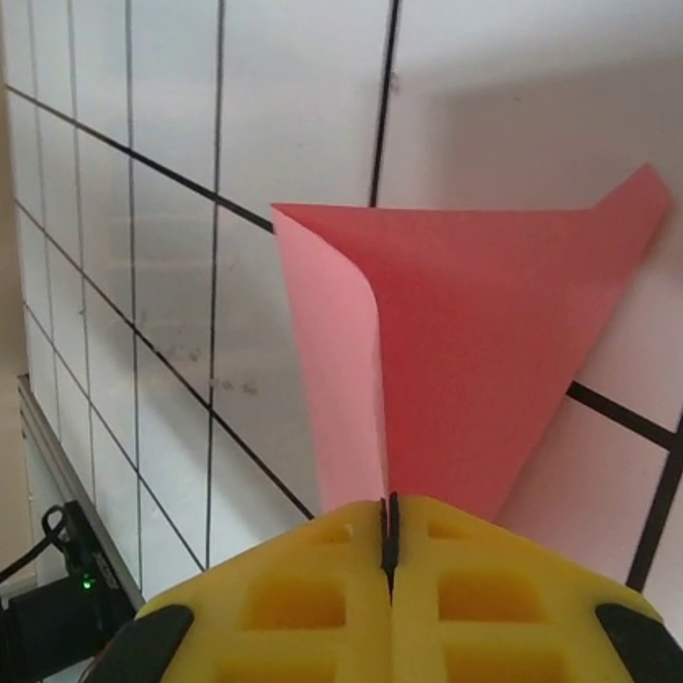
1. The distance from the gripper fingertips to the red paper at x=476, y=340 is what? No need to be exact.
Roughly 0.05 m
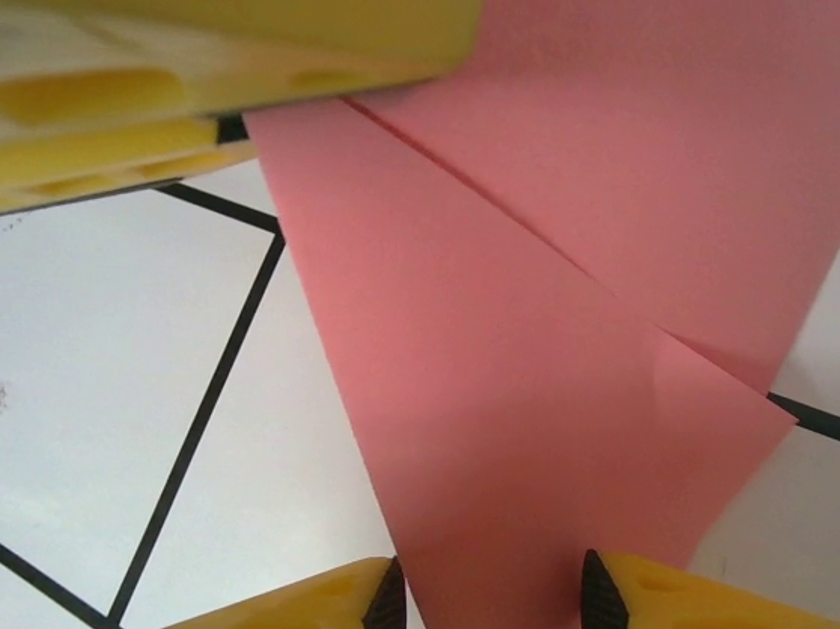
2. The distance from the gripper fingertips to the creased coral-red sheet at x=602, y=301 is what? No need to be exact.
Roughly 0.05 m
